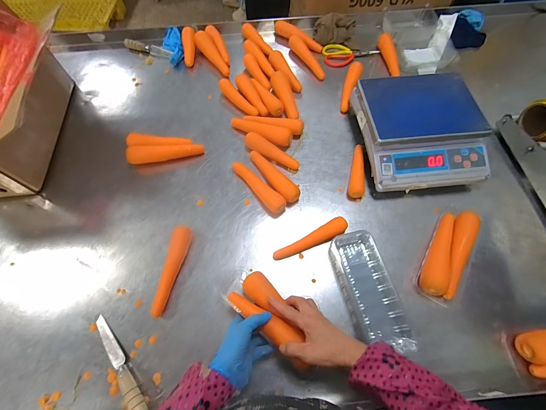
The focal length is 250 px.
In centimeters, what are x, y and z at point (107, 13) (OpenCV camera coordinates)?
(-136.7, -158.3, 208.0)

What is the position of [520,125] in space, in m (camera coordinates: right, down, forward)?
(0.647, -0.207, 0.657)

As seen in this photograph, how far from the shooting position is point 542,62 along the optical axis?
0.986 metres

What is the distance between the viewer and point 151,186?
0.663 m

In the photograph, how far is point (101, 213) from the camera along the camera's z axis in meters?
0.634

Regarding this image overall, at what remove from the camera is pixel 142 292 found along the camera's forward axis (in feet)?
1.775

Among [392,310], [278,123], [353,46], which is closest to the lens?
[392,310]

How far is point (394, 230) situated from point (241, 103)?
55.1 cm

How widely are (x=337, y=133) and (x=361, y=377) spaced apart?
1.934 ft

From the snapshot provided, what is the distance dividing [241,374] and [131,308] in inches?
11.56

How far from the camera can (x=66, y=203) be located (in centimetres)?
64.4

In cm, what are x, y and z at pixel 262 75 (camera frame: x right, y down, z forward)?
(-3.3, -40.7, 79.1)

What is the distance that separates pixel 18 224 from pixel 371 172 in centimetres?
86.5

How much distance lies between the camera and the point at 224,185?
660mm

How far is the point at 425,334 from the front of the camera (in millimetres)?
507

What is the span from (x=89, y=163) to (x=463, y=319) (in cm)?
95.9

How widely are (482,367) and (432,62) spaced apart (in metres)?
0.853

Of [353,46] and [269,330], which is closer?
[269,330]

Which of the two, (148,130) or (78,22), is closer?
(148,130)

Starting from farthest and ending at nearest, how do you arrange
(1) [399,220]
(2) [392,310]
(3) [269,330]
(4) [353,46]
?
(4) [353,46] > (1) [399,220] > (2) [392,310] > (3) [269,330]

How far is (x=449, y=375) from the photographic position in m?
0.485

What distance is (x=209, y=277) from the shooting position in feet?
1.824
